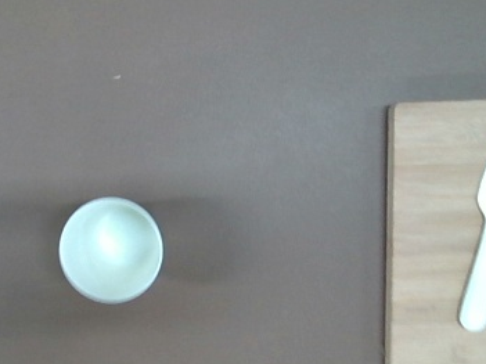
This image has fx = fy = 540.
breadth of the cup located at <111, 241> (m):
0.075
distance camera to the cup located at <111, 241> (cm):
41.2
